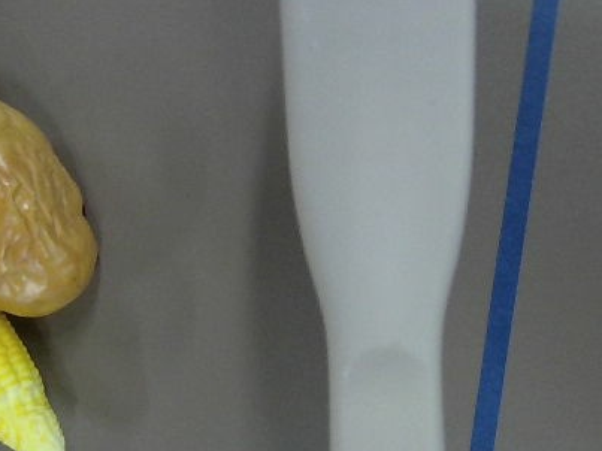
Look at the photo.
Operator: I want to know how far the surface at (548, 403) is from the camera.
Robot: Around 28.9 centimetres.
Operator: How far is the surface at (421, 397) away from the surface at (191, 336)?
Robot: Around 15.4 centimetres.
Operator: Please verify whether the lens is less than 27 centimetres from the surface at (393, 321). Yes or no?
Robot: Yes.
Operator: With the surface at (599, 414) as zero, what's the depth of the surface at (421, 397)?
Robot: Around -9.7 centimetres.
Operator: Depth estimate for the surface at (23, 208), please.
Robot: Around 28.6 centimetres.
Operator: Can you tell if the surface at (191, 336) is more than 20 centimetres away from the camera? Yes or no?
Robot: Yes.
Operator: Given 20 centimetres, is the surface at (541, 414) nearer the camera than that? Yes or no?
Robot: No.
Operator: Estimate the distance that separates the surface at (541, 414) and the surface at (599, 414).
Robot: Around 2.4 centimetres.
